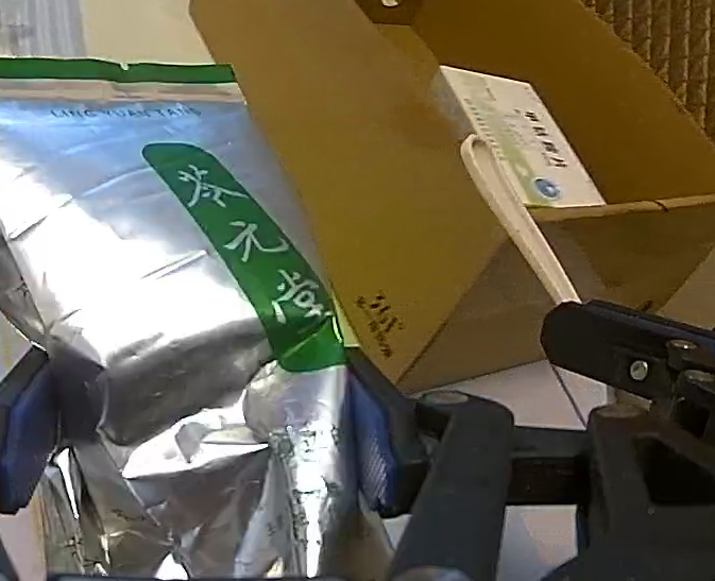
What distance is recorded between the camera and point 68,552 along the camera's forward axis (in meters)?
0.131

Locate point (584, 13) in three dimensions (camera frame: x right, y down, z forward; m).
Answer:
(0.163, -0.183, 0.509)

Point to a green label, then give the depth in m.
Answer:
(242, 244), 0.143 m

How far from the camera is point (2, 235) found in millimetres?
131

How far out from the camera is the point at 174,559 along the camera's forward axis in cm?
13.0

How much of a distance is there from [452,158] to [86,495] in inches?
9.41

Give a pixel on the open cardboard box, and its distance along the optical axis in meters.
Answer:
(324,89), 0.408 meters

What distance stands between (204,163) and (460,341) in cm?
24.2

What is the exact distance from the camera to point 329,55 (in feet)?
1.316

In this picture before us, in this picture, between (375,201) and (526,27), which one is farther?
(526,27)

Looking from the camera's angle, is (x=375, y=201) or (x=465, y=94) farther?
(x=465, y=94)

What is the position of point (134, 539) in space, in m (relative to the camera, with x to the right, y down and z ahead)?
(-0.037, 0.044, 0.130)

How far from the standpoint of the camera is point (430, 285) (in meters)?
0.360

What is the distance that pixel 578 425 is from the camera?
0.439 metres

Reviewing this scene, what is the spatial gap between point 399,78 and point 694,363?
219mm

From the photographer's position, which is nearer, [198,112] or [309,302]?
[309,302]

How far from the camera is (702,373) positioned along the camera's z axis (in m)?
0.165

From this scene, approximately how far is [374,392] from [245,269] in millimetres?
32

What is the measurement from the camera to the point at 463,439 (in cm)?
9.8
